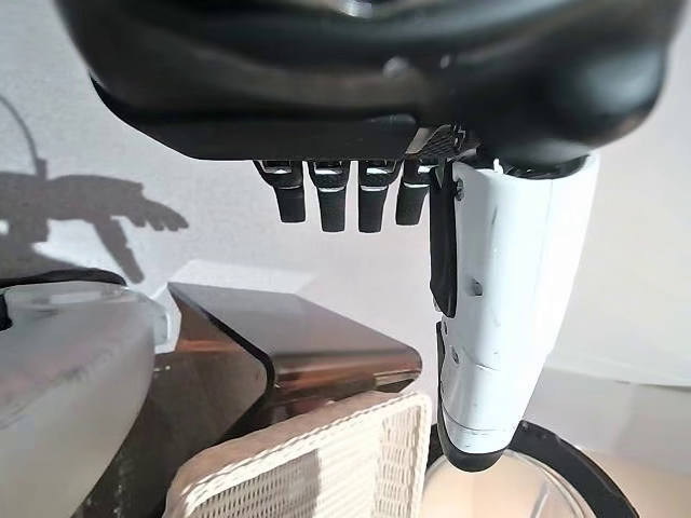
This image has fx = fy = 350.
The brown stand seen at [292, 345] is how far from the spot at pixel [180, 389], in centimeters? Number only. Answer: 36.1
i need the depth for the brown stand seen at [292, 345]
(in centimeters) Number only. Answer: 38.1
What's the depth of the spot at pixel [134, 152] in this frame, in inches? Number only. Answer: 21.5
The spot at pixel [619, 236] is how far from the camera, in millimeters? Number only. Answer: 1046
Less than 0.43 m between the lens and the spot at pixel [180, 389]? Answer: No.
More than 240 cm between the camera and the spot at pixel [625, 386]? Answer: No.
